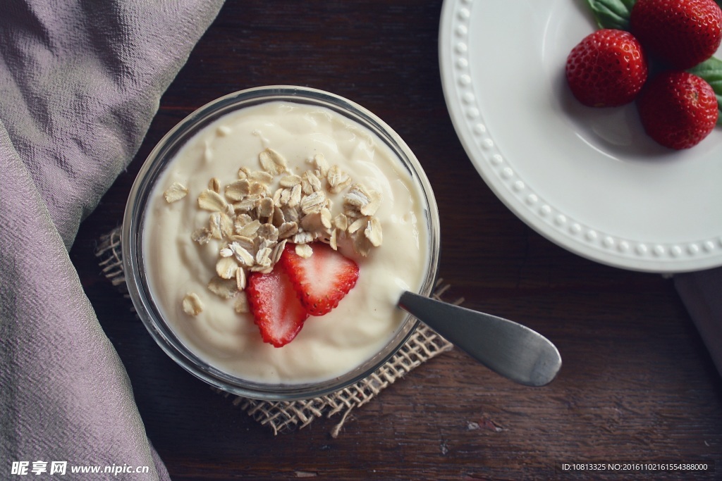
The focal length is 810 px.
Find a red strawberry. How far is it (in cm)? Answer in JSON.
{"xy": [606, 68], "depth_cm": 33.5}
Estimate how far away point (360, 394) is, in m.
0.360
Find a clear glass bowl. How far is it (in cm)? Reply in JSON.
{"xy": [137, 239], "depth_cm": 32.5}
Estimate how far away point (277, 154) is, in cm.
30.9
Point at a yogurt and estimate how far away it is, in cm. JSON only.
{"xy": [201, 260], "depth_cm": 30.6}
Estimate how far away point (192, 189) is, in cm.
31.0
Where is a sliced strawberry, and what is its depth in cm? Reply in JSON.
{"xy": [275, 306], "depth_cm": 30.2}
